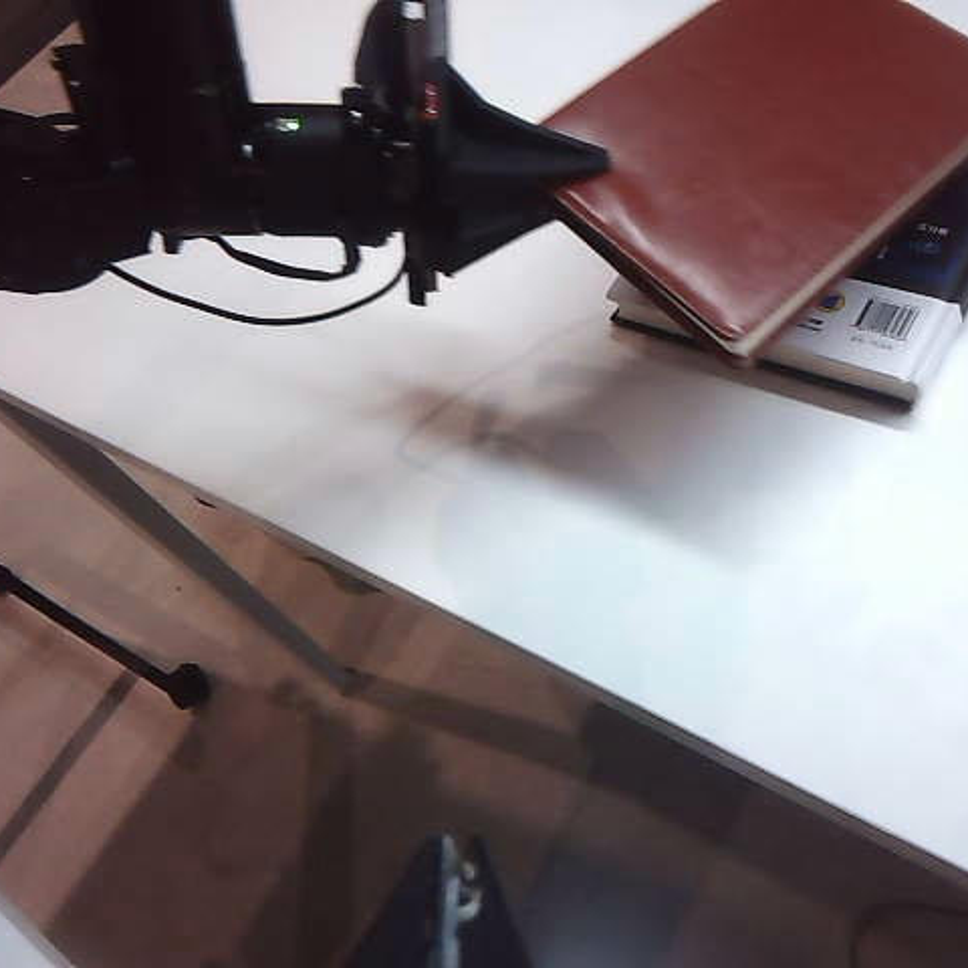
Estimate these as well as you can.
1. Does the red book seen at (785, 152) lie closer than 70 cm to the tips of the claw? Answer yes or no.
yes
